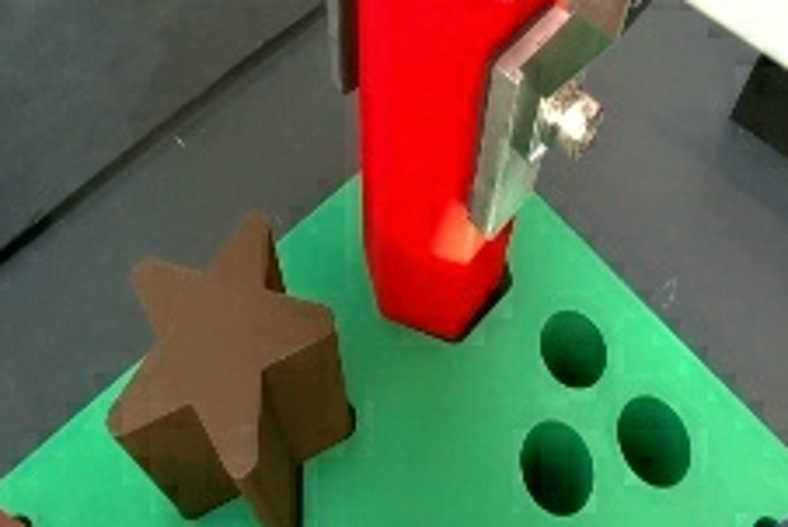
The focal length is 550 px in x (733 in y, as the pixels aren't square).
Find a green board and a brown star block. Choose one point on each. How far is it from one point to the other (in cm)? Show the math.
Green board: pixel (570, 479), depth ≈ 18.2 cm
Brown star block: pixel (242, 385), depth ≈ 12.6 cm
Gap in the image plane ≈ 10.1 cm
Depth gap = 18.2 − 12.6 = 5.6 cm
Distance = √(gap in the image plane² + depth gap²) = √(10.1² + 5.6²) = 11.5 cm
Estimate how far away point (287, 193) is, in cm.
28.1
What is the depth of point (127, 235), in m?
0.272
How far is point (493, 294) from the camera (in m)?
0.194
